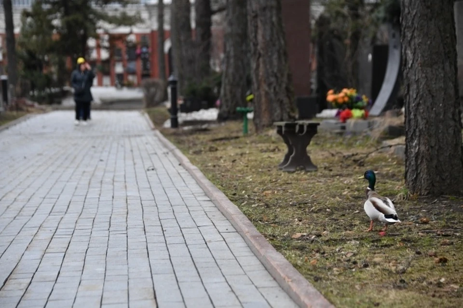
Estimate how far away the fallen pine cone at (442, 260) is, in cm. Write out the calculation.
Opposite edges: (435, 260), (448, 260)
True size: about 9.7 cm
Size in pixels = 448 - 435 = 13 px
Focal length: about 810 px
Distance = focal length * true size / size in pixels = 810 * 9.7 / 13 = 604.4 cm
